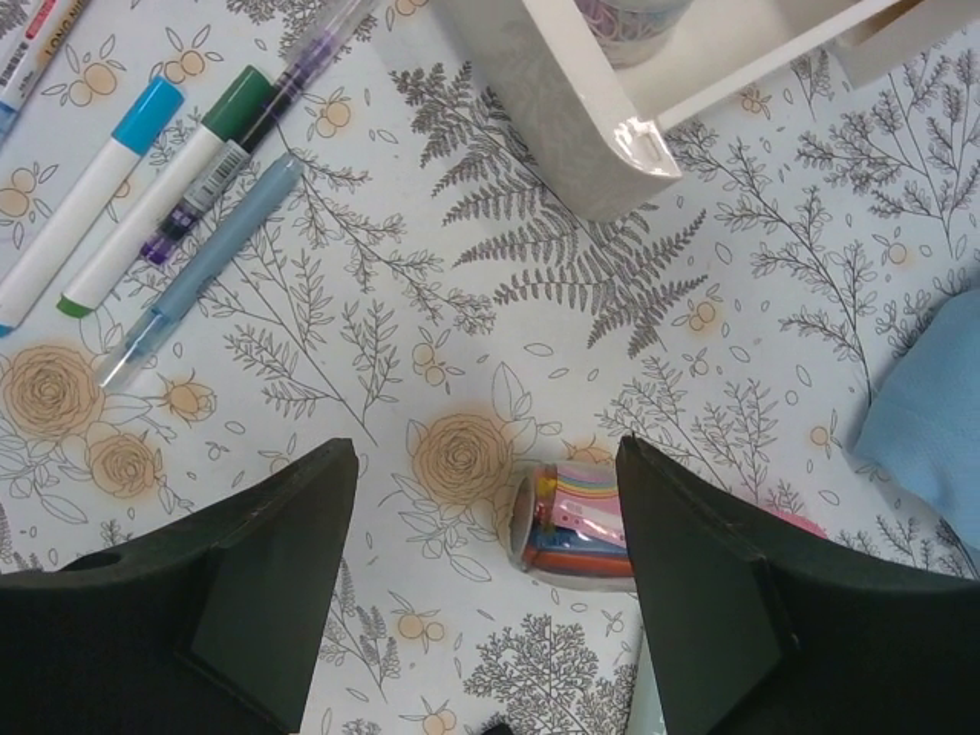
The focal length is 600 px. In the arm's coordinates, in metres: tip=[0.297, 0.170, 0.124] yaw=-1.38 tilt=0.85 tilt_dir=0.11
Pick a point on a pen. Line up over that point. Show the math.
Pen: pixel (155, 328)
Going straight down, the gripper lands at: (466, 411)
Error right in the picture ≈ -0.124 m
Error up in the picture ≈ 0.035 m
Picture right, in the arm's axes = (cos(yaw), sin(yaw)) = (cos(-1.38), sin(-1.38)) = (0.190, -0.982)
Picture up, in the arm's axes = (-sin(yaw), cos(yaw)) = (0.982, 0.190)
Move = error right · picture right + error up · picture up = -0.124 · (0.190, -0.982) + 0.035 · (0.982, 0.190) = (0.011, 0.128) m
Target = tip + move = (0.297, 0.170) + (0.011, 0.128) = (0.308, 0.298) m
Distance to move = √(0.011² + 0.128²) = 0.128 m
Lined up before the move (within 0.02 m)? 0.128 ≥ 0.02, so no
